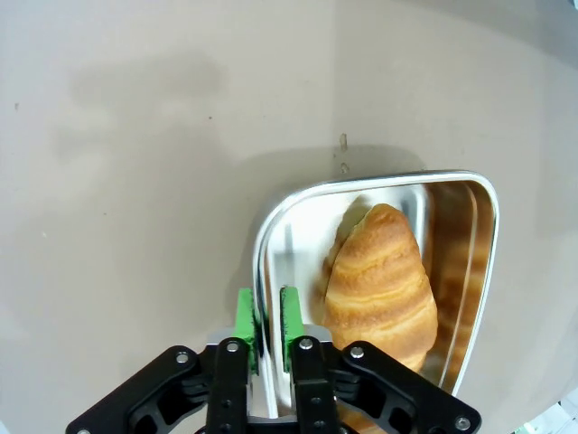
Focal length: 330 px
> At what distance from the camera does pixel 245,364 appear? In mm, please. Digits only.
96
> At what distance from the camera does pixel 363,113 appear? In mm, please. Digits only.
172
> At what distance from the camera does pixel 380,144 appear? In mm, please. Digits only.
178
